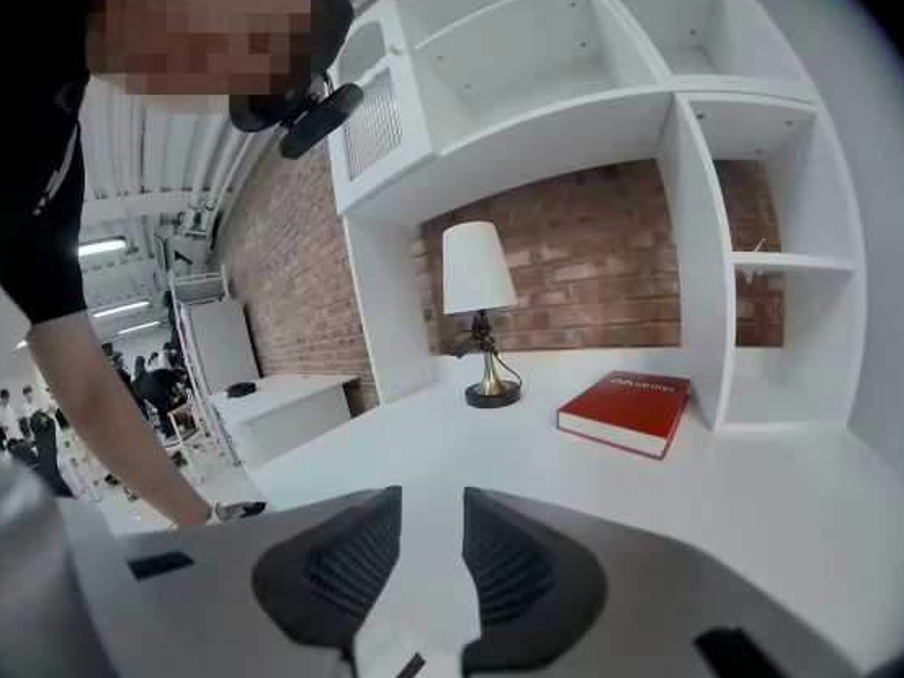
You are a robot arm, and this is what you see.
**Question:** Verify: width of the white lampshade > 0.09 meters?
**Answer:** yep

**Question:** When you look at this picture and think about how far things are from the camera, which would you say is nearer, the white lampshade or the red book? Reply in plain English.
**Answer:** The red book is closer to the camera.

